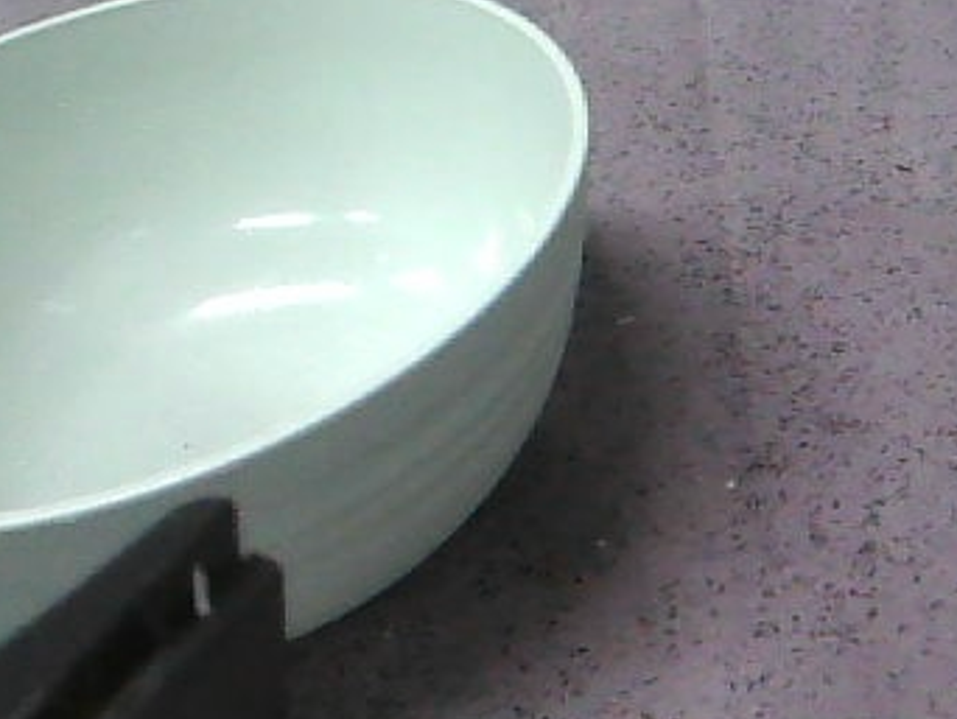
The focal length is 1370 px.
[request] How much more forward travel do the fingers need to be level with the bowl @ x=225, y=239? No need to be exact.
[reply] 266mm.
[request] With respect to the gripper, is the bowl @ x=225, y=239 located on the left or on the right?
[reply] Left.
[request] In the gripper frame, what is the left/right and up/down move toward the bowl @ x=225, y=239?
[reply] 126mm left; 75mm down.
